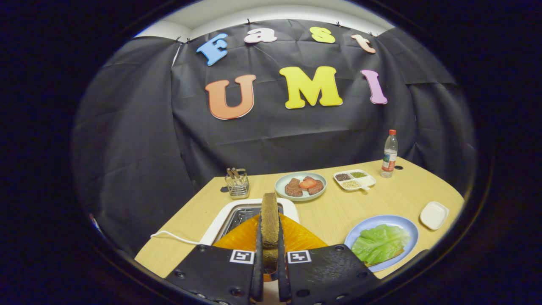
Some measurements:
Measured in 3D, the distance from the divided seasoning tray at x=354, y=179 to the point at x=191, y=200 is 70.2 cm.
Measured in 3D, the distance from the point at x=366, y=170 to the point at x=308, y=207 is 39.5 cm.
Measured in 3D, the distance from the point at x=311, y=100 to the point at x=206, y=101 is 64.7 cm.
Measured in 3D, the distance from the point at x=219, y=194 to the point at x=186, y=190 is 36.7 cm.
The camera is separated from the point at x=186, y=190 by 69.7 cm.
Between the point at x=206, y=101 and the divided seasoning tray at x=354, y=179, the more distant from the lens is the point at x=206, y=101.
